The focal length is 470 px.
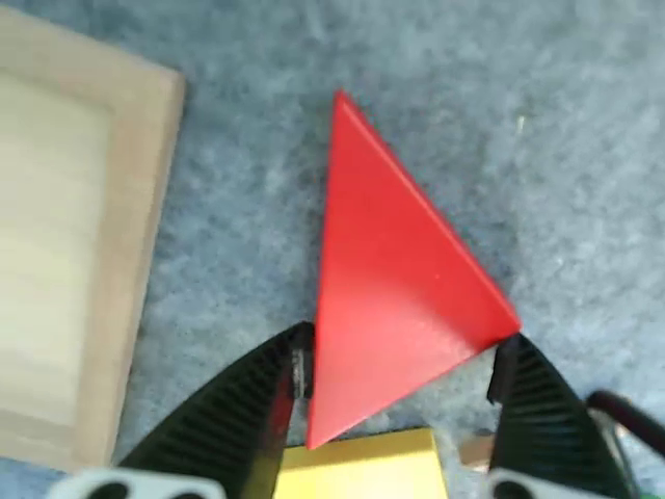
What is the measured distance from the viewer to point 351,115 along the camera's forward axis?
9.1 centimetres

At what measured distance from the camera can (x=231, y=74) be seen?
95 millimetres

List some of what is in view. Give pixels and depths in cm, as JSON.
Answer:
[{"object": "red triangle", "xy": [395, 281], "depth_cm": 10.5}]

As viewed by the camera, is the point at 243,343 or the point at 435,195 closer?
the point at 435,195

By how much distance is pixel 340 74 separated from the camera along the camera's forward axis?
3.72 inches

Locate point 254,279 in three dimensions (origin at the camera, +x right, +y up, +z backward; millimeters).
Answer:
(-23, -7, -117)

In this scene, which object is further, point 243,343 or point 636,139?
point 243,343

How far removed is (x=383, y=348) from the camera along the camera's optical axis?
0.112 meters

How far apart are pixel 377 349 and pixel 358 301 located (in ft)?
0.046

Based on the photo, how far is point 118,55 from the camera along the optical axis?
89 mm

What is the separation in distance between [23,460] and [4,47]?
4.51 inches

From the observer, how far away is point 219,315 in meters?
0.122

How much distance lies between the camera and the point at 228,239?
11.2cm

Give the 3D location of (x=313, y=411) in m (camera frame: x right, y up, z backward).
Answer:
(-0.008, -0.042, -0.121)

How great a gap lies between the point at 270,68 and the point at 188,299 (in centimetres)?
6.1

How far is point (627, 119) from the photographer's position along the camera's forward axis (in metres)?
0.096

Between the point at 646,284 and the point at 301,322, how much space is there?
0.084 meters

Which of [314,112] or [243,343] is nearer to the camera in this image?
[314,112]
